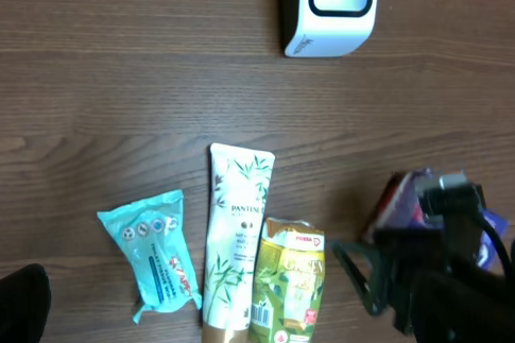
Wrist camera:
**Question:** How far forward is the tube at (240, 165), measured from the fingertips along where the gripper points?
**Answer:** 26.4 centimetres.

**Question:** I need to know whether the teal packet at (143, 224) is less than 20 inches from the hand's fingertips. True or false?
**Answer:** True.

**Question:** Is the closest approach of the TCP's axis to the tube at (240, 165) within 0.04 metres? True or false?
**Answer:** False.

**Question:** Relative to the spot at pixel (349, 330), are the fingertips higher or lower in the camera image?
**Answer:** Higher.

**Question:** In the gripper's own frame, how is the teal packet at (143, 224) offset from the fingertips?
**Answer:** Left by 8.0 centimetres, down by 13.4 centimetres and forward by 21.0 centimetres.

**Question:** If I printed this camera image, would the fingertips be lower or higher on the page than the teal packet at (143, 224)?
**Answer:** Lower.

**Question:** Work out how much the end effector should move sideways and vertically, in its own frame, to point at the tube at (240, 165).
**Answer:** Right by 1.7 centimetres and down by 9.5 centimetres.

